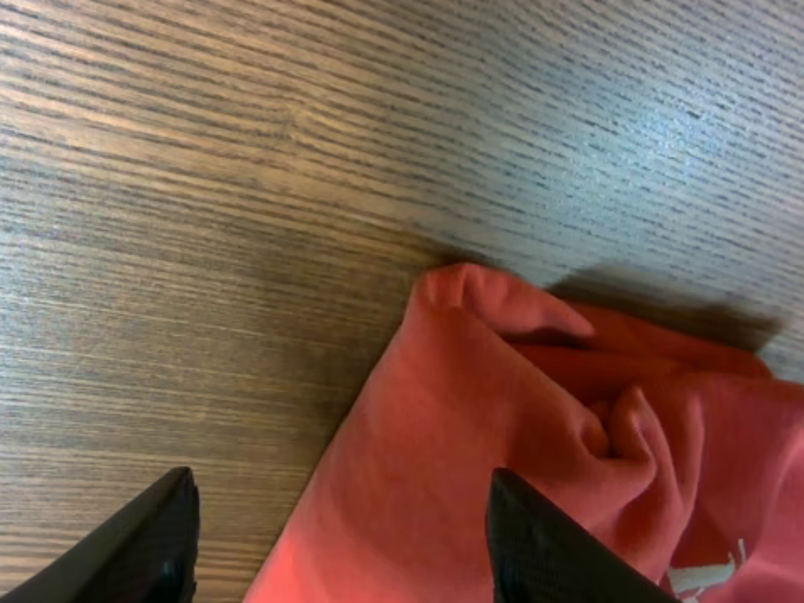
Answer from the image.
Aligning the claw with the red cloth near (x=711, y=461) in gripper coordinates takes 9.7 cm to the right and 2.9 cm down.
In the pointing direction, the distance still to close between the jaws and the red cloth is 3.9 cm.
